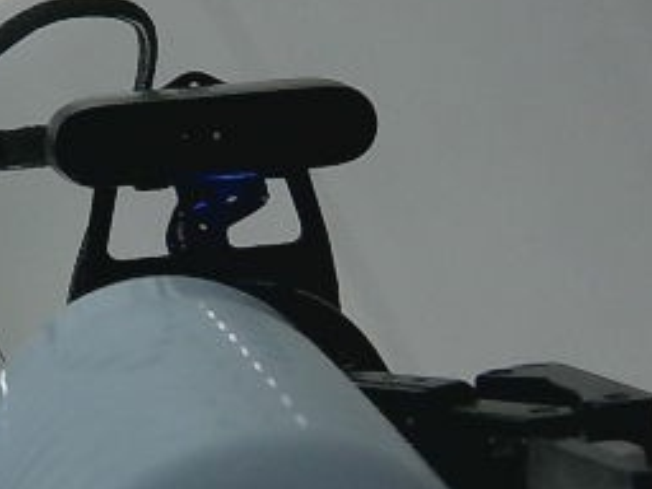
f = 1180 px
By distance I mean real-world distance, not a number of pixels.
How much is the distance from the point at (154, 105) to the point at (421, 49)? I get 2236 millimeters.
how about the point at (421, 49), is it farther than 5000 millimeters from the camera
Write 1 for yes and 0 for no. 0
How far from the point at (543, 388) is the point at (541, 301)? 2311 millimeters or so.
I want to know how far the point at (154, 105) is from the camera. About 308 millimeters.
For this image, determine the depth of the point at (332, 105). Roughly 326 millimeters from the viewpoint.
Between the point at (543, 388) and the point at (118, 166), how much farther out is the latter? Estimated 44 millimeters.
